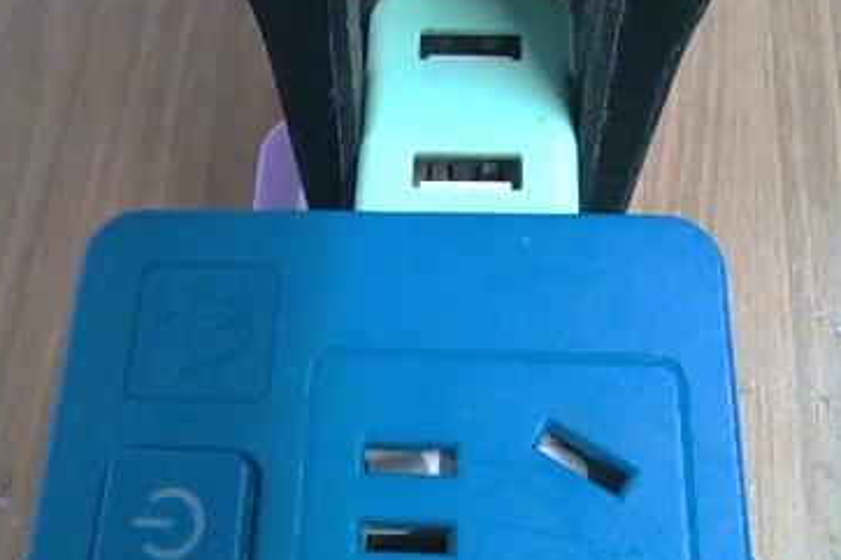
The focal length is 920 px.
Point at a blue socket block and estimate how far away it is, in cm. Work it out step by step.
Location: (391, 558)
Edges: (38, 521), (744, 521)
Size in the image = 744 - 38 = 706 px
Real size ≈ 5.7 cm
Distance = focal length × real size / size in the image = 920 × 5.7 / 706 = 7.4 cm
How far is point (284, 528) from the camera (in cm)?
7.4
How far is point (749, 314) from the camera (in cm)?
17.3
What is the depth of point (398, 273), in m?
0.081
